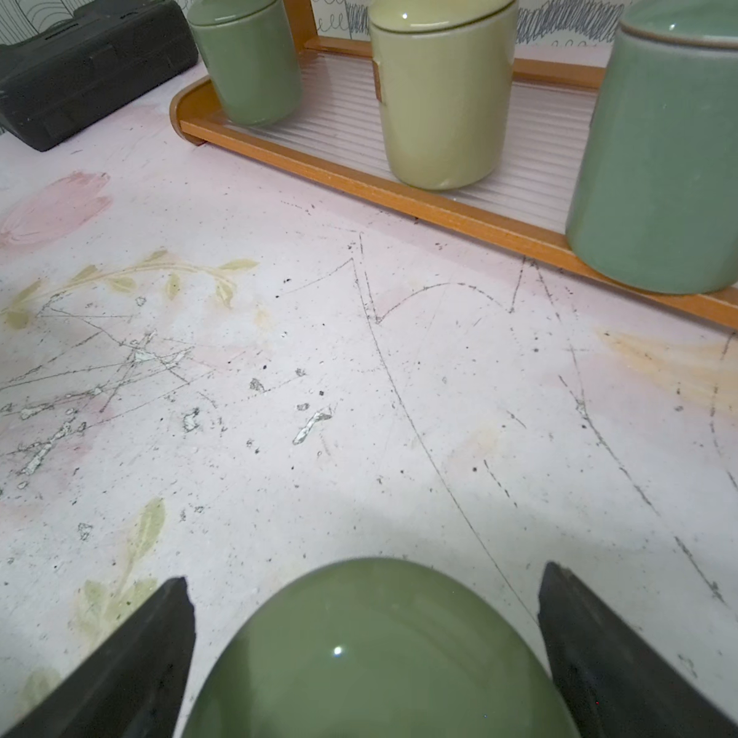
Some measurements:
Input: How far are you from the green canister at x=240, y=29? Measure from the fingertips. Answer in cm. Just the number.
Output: 35.9
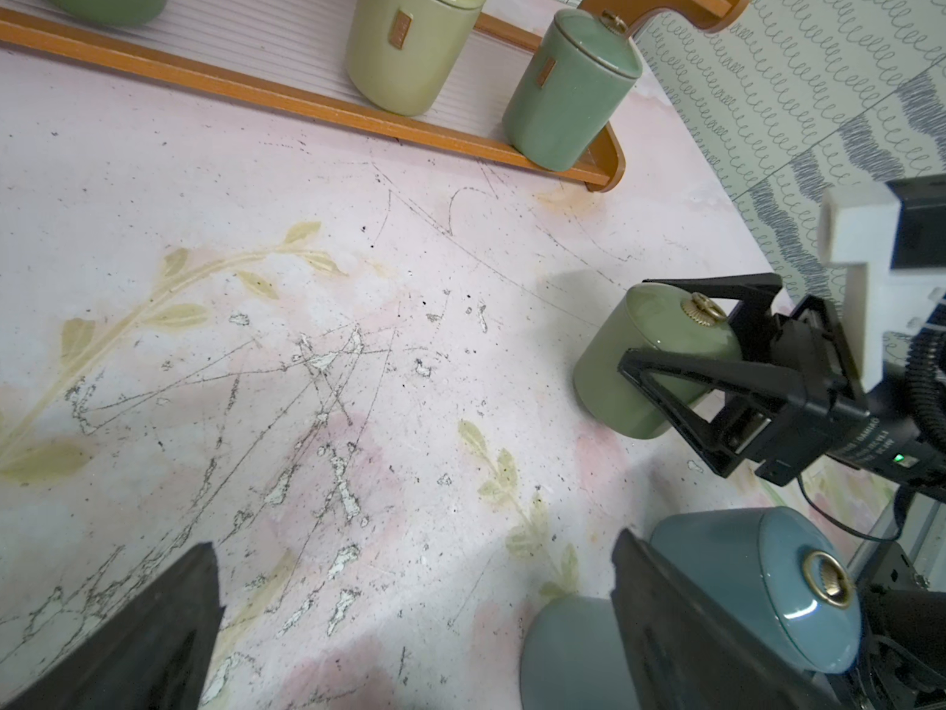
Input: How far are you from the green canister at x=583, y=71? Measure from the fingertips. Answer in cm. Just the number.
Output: 32.9
